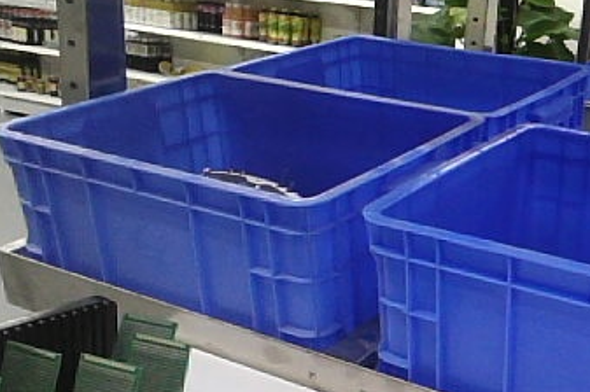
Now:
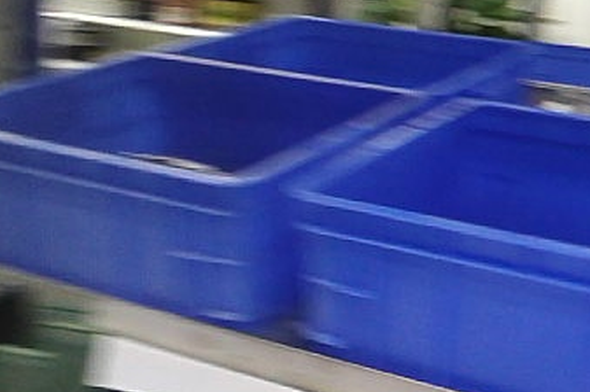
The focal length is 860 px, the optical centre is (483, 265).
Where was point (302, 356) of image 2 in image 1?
[370, 375]
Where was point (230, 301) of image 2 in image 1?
[299, 318]
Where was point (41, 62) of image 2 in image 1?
[117, 79]
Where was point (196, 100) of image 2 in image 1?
[263, 118]
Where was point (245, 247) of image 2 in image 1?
[314, 267]
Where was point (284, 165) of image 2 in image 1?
[353, 187]
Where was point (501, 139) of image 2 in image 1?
[563, 164]
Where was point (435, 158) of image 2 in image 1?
[497, 182]
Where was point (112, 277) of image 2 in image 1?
[183, 291]
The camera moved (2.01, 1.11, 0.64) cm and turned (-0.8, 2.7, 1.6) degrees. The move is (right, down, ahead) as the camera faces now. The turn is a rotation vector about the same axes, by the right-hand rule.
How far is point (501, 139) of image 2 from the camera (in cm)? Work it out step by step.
Match in image 1: (563, 164)
Lens distortion: small
With the camera's turn undone = (563, 164) rotated by (0.8, -2.7, -1.6) degrees = (519, 151)
Disparity in x = 519 - 501 = 18 px
Pixels from centre = 519 - 483 = 36 px
Depth = (focal length * move right - pixels from centre * move ahead) / disparity = (860 * 2.01 - 36 * 0.64) / 18 = (1728.6 - 23.04) / 18 = 1705.56 / 18 = 94.8 cm
